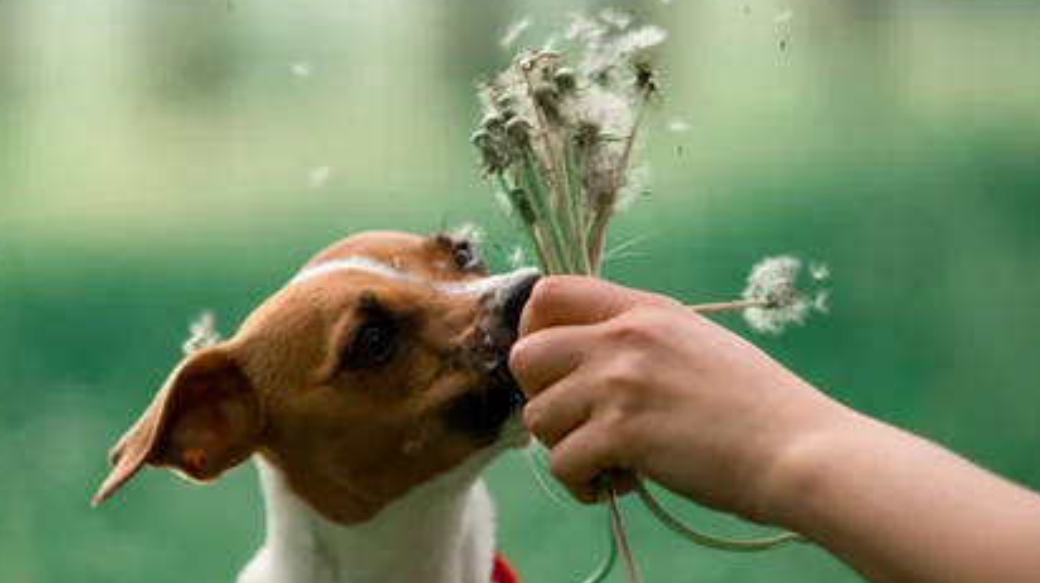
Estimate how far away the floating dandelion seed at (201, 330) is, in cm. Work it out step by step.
Edges: (181, 350), (220, 332)
Actual size: about 4.8 cm
Size in pixels = sqrt((220 - 181)^2 + (350 - 332)^2) = 43 px
Focal length: about 1790 px
Distance = focal length * actual size / size in pixels = 1790 * 4.8 / 43 = 199.8 cm
